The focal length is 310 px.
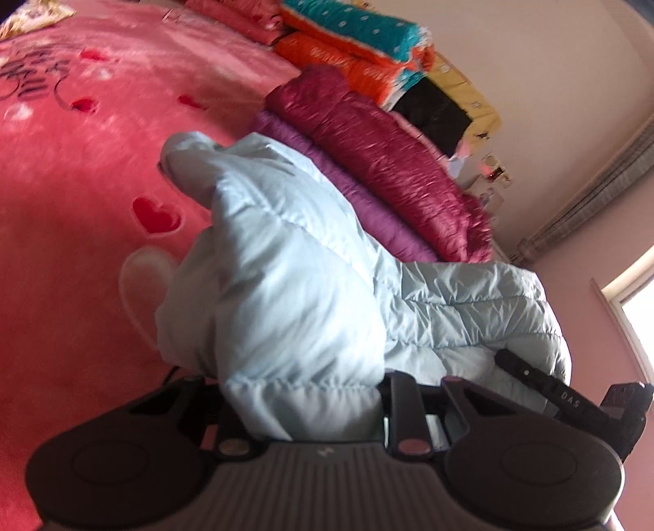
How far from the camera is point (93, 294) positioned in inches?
6.82

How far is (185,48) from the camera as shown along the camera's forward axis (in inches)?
20.98

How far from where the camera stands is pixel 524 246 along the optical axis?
5.041 ft

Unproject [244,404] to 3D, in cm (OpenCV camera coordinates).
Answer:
(-2.1, 3.1, 7.3)

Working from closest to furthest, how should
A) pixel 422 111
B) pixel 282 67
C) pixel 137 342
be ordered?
pixel 137 342 → pixel 282 67 → pixel 422 111

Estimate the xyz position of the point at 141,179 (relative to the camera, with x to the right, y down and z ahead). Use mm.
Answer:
(-187, -108, 256)

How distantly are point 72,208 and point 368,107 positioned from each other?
487mm

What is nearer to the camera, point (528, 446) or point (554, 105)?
point (528, 446)

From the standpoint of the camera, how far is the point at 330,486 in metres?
0.049

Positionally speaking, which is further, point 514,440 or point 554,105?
point 554,105

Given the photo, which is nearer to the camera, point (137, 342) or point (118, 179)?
point (137, 342)

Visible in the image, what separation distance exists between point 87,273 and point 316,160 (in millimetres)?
326

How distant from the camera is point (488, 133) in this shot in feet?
4.516

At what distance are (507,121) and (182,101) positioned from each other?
5.737 ft

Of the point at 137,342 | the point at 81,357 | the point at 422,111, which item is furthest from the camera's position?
the point at 422,111

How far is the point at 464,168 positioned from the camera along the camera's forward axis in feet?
5.258

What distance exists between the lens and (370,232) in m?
0.454

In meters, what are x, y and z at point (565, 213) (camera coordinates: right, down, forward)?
(1.382, -0.420, 1.302)

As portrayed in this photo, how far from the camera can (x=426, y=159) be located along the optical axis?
0.508 m

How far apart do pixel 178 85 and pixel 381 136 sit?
367 mm

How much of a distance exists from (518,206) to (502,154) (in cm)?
36.1

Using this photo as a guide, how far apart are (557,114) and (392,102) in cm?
113.7

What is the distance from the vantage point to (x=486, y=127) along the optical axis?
4.463 feet
